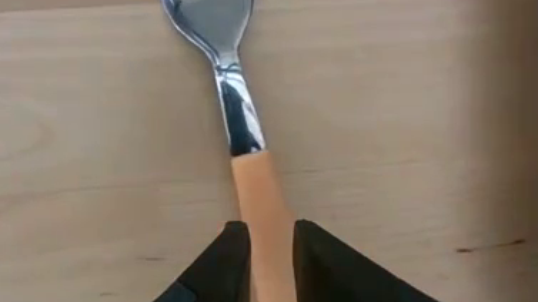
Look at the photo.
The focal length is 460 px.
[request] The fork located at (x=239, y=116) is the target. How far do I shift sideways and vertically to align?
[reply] Translate 0.5 cm left and 2.4 cm up.
